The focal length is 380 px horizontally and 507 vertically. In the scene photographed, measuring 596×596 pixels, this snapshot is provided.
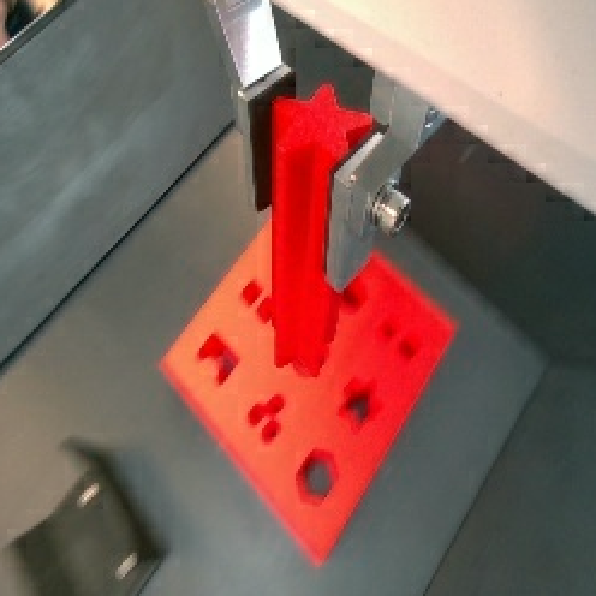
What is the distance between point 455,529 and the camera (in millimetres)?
392

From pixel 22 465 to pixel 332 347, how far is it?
38.3cm

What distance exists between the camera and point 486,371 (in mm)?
441

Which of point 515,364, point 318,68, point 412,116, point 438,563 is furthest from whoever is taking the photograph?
point 318,68

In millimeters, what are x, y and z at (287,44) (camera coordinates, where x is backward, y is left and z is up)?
(-503, 15, 257)

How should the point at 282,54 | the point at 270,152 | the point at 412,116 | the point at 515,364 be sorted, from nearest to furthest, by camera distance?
the point at 412,116 → the point at 270,152 → the point at 515,364 → the point at 282,54

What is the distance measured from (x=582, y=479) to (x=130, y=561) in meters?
0.45

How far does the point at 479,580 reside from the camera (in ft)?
1.14

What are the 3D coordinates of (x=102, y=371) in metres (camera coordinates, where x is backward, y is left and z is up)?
(-0.466, 0.248, -0.070)

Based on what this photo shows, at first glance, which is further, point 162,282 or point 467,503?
point 162,282

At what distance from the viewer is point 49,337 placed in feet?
1.59

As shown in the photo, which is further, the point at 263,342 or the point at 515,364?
the point at 515,364

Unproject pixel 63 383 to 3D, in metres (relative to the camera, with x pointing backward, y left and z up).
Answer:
(-0.464, 0.296, -0.081)

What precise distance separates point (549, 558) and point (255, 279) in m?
0.34

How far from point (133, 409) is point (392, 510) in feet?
1.03

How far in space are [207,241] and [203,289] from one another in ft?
0.18

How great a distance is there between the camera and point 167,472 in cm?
42.5

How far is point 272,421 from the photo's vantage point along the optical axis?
1.277 feet

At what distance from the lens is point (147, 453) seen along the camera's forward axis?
43.3 cm

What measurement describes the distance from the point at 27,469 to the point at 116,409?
113 mm

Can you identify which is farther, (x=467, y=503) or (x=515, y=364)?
(x=515, y=364)

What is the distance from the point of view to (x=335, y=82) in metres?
0.48

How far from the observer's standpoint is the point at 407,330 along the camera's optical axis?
0.41 m
